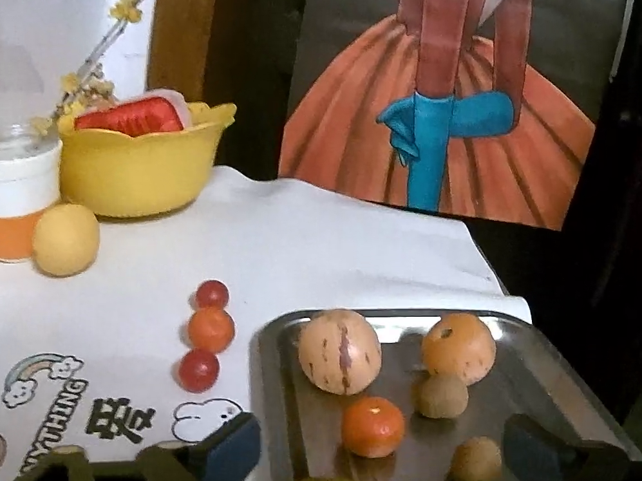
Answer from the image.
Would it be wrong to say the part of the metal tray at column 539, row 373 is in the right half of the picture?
No

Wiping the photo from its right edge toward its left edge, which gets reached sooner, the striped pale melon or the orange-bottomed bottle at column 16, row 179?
The striped pale melon

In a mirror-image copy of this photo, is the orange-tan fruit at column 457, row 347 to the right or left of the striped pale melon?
Left

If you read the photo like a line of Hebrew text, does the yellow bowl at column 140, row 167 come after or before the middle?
After

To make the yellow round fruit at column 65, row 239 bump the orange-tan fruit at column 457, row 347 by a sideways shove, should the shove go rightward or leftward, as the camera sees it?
Rightward

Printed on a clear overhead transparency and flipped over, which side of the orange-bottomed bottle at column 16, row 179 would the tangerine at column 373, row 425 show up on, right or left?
Left

